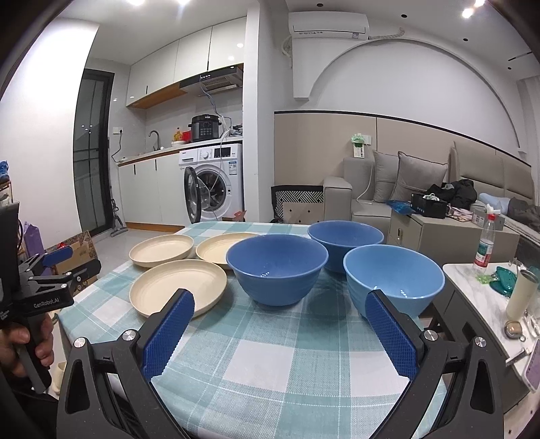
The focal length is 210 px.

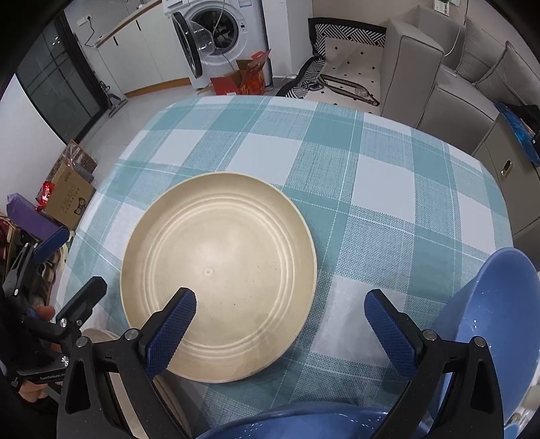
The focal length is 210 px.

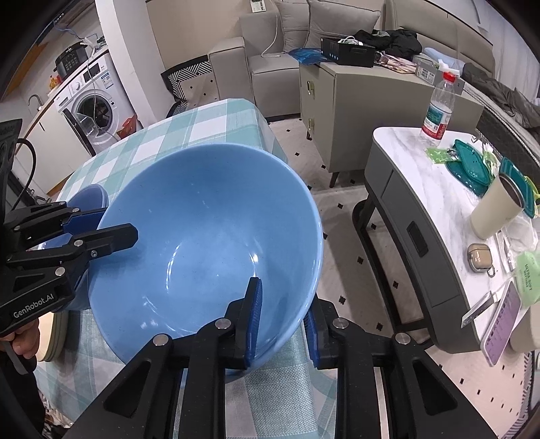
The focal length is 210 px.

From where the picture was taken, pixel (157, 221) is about 0.5 feet away.
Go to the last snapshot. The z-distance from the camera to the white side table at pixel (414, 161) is 1.3 feet.
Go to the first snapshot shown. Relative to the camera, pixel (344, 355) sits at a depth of 0.8 feet.
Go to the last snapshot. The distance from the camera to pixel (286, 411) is 0.4 feet.
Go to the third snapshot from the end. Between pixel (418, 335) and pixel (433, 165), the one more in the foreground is pixel (418, 335).
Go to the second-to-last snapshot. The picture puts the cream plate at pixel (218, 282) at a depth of 0.6 feet.
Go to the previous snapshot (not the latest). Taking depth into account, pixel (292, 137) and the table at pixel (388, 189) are 0.5 feet apart.
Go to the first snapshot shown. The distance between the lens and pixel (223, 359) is 0.7 feet.
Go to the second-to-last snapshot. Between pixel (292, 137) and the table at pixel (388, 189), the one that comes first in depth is the table at pixel (388, 189).
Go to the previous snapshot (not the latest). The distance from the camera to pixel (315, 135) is 0.8 feet.
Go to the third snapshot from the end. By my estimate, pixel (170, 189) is 6.2 feet from the camera.
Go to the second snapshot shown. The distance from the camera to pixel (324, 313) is 0.6 feet.
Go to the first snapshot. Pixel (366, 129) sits 5.7 feet from the camera.
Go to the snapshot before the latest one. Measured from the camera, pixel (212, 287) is 0.6 feet away.
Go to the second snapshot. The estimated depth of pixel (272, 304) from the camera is 0.6 feet.
